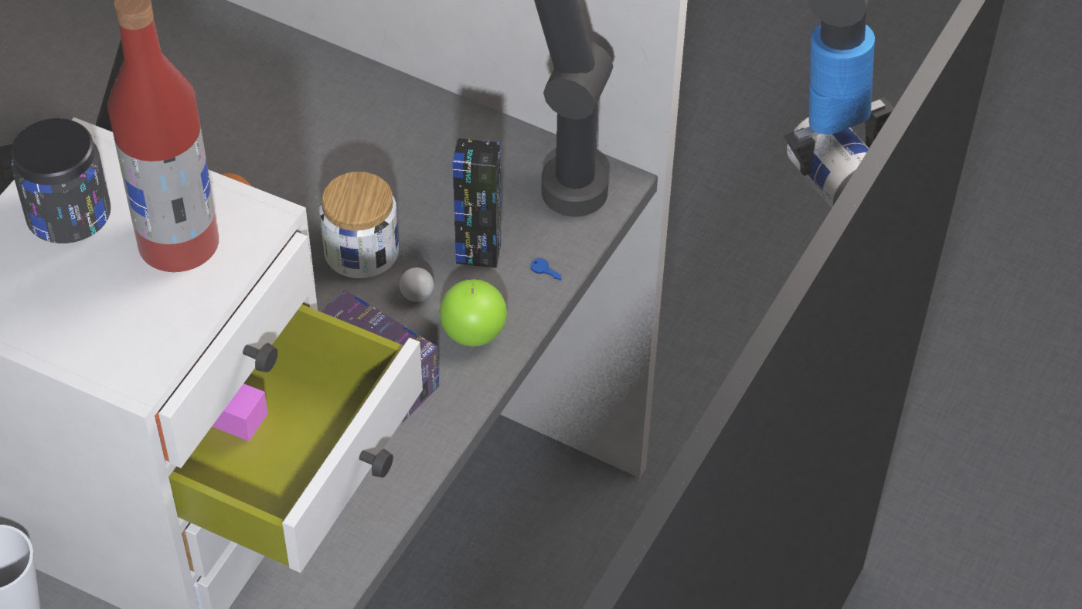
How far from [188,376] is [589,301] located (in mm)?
1009

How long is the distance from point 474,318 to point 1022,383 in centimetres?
117.1

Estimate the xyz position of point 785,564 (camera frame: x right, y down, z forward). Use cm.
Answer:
(26.8, 28.5, 225.3)

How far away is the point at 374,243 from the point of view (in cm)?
236.3

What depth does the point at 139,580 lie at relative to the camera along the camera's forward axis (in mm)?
2056

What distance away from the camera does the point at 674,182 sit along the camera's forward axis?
339.4 cm

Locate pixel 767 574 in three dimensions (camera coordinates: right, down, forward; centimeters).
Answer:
(23.8, 28.4, 216.4)

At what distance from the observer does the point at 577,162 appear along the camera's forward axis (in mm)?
2423

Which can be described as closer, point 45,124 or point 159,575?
point 45,124

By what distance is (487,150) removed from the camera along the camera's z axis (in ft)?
7.553

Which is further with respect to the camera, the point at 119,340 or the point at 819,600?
the point at 819,600

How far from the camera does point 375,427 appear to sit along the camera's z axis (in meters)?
1.967

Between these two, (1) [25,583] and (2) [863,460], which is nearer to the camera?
(1) [25,583]

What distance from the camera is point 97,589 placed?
2121 mm

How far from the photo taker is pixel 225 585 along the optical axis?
208.1cm

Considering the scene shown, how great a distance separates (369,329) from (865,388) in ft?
1.813

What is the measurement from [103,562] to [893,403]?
1003mm

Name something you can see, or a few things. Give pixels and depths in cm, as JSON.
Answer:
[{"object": "ball", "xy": [416, 284], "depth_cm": 236.1}, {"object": "box", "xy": [477, 202], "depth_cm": 233.8}]
